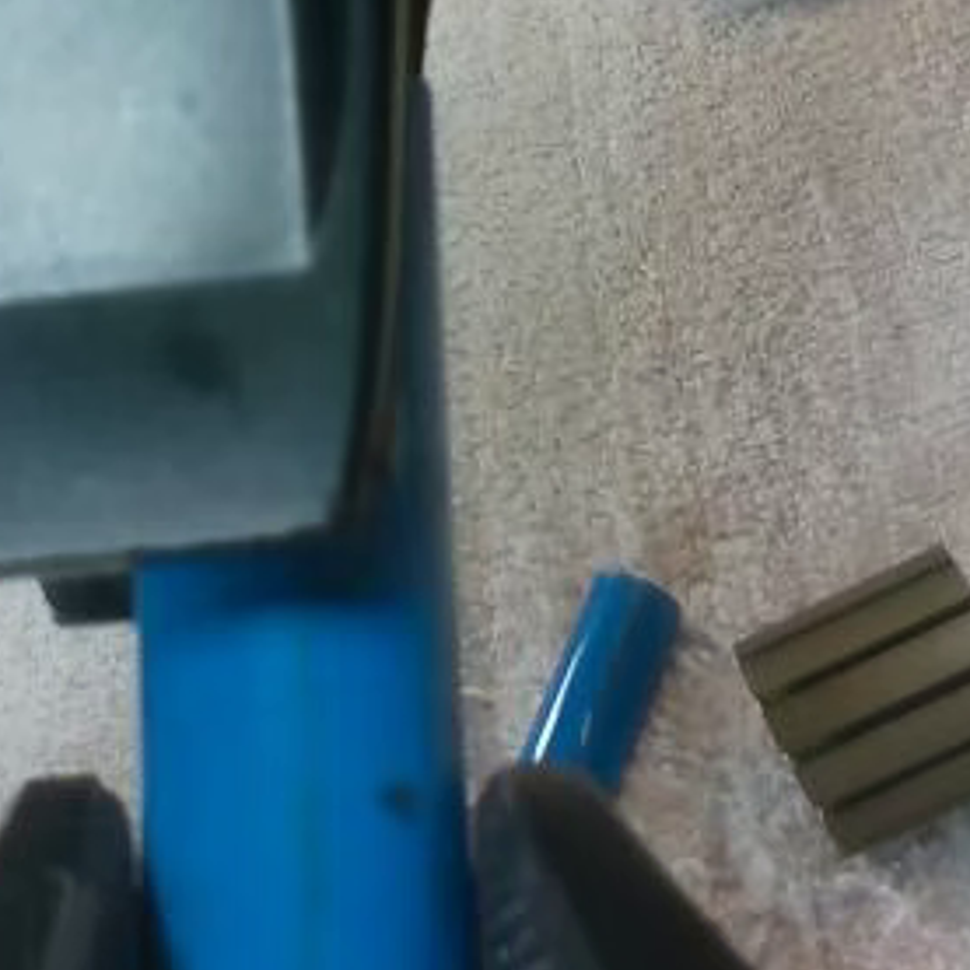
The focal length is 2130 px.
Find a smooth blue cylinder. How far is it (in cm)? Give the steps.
Location: (604, 688)
Opposite edges: (562, 660), (652, 697)
Size in the image = √((652 - 562)² + (697 - 660)²) = 97 px
Actual size ≈ 1.8 cm
Depth = focal length · actual size / size in the image = 2130 · 1.8 / 97 = 39.5 cm
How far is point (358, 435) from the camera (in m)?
0.106
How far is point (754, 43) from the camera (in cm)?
49.5
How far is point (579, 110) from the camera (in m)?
0.511
